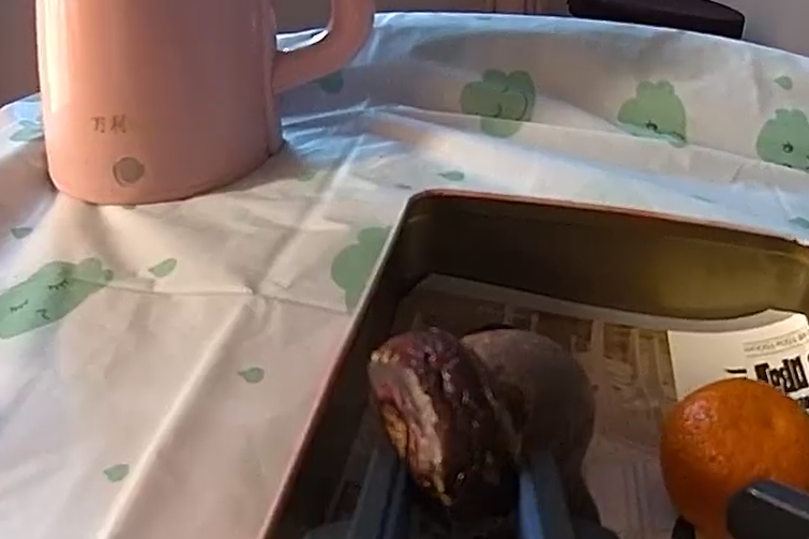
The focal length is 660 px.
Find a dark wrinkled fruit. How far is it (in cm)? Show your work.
Position in the image: (442, 418)
Endpoints: (403, 334), (489, 514)
Size in pixels = √((489 - 403)² + (514 - 334)²) = 199 px
Physical size ≈ 3.7 cm
Depth = focal length · physical size / size in pixels = 660 · 3.7 / 199 = 12.3 cm
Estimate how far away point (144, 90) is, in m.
0.278
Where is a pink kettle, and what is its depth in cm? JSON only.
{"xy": [168, 70], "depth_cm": 28.0}
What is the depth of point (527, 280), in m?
0.242
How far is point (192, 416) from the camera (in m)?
0.191
